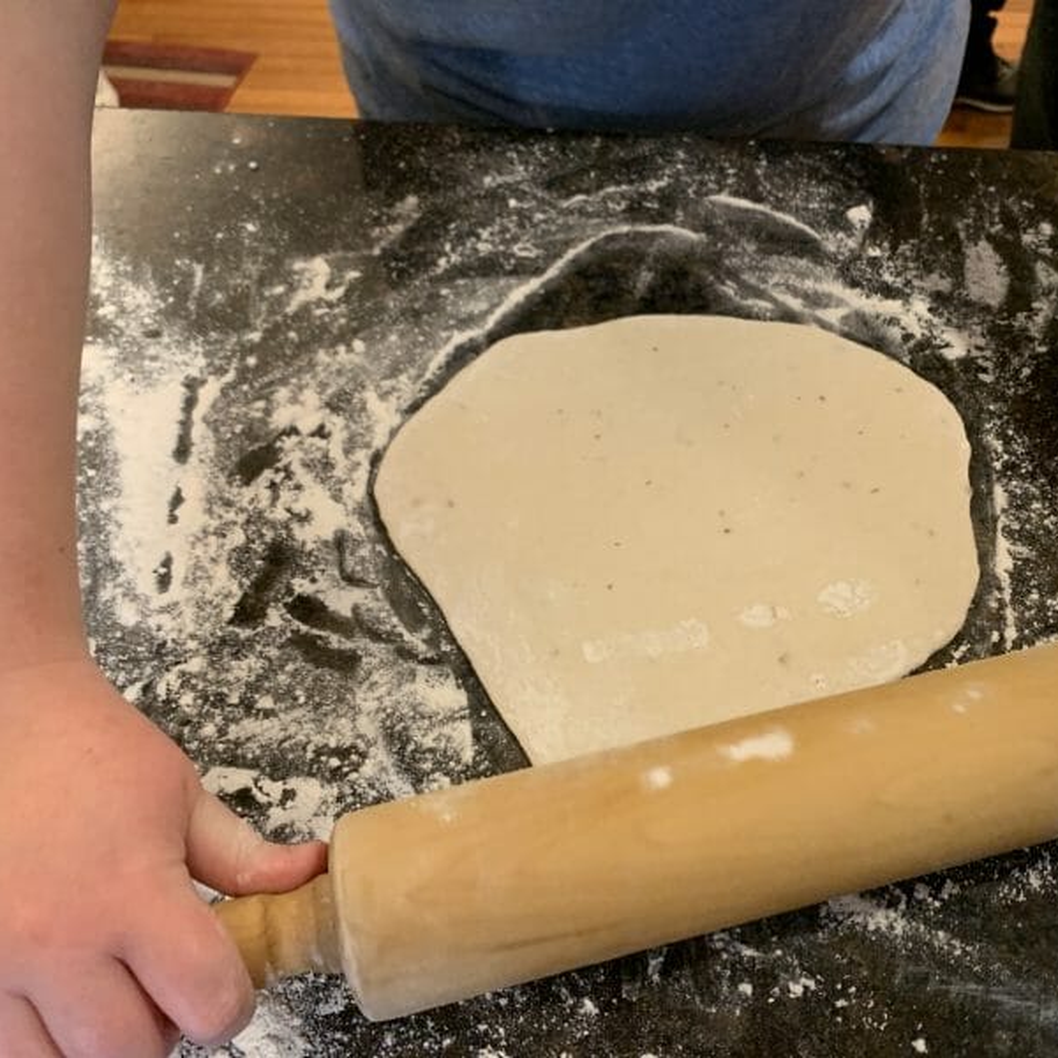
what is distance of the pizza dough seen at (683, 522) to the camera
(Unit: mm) Around 604mm.
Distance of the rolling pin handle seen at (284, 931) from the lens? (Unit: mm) Around 482mm.
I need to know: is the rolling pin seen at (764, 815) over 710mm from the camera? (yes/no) No.
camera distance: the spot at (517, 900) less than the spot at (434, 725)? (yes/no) Yes.
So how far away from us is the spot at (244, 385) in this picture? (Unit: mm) Around 645mm.
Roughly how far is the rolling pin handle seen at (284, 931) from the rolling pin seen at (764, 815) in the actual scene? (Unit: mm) Around 132mm.
